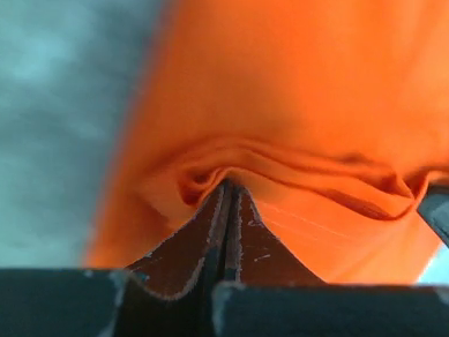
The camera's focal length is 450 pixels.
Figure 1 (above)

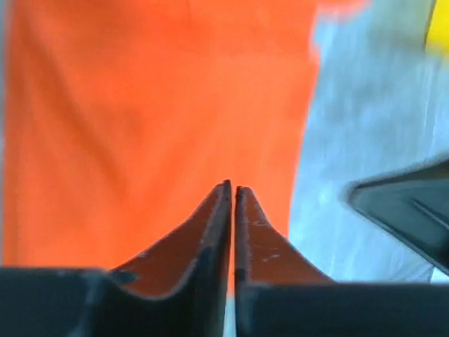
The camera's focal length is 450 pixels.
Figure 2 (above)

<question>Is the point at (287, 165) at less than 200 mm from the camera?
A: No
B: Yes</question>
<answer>A</answer>
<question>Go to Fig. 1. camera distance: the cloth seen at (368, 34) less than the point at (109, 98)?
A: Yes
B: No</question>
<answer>B</answer>
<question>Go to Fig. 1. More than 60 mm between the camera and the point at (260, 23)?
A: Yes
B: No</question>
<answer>A</answer>
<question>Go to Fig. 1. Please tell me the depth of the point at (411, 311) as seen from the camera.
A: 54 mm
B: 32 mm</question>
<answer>B</answer>
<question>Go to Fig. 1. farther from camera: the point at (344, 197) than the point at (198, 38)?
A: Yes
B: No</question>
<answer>A</answer>
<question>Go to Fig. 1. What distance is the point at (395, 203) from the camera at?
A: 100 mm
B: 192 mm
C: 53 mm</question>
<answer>B</answer>
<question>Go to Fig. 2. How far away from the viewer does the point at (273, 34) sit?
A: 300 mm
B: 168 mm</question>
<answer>A</answer>
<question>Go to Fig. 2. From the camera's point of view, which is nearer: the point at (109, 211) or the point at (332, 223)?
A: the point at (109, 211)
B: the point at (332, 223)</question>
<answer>A</answer>
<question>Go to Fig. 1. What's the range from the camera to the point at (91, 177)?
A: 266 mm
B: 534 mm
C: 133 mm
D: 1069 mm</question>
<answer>C</answer>
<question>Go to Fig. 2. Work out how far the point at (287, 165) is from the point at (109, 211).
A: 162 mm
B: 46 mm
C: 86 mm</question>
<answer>A</answer>
